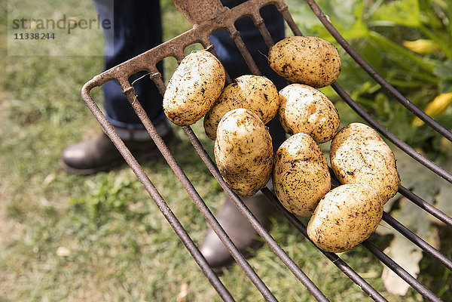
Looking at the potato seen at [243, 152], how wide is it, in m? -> Around 0.070 m across.
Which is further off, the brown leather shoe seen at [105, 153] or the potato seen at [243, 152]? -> That would be the brown leather shoe.
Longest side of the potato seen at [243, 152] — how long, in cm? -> Estimated 10.6 cm.
